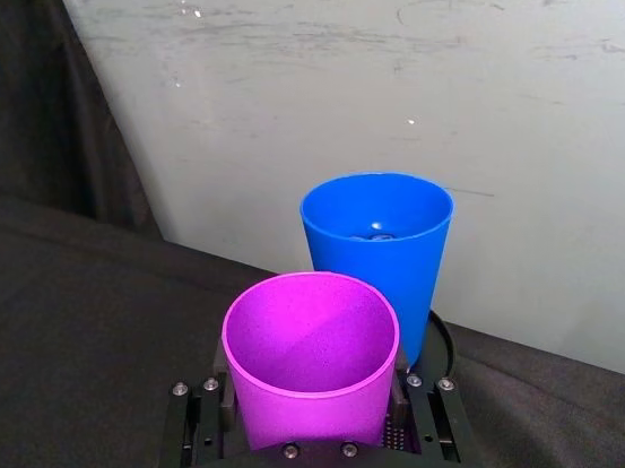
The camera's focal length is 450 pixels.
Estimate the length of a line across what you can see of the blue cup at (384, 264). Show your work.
Physical size: about 6.7 cm
Endpoints: (309, 247), (436, 276)
Size in the image = sqrt((436 - 309)^2 + (276 - 247)^2) = 130 px
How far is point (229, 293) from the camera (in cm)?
41.6
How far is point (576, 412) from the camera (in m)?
0.273
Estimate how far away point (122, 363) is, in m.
0.367
